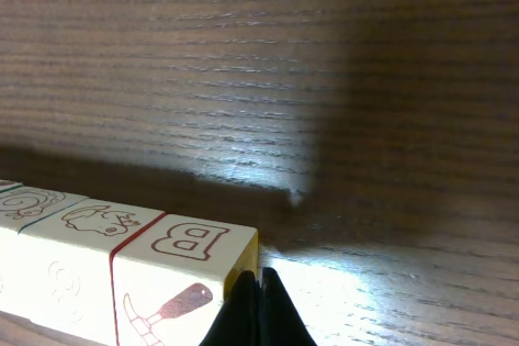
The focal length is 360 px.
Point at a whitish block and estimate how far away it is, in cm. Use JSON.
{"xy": [74, 241], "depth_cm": 9.0}
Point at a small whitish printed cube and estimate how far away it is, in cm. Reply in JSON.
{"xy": [179, 267], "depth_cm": 8.2}
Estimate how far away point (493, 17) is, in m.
0.077
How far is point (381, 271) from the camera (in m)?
0.098
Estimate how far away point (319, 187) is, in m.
0.098
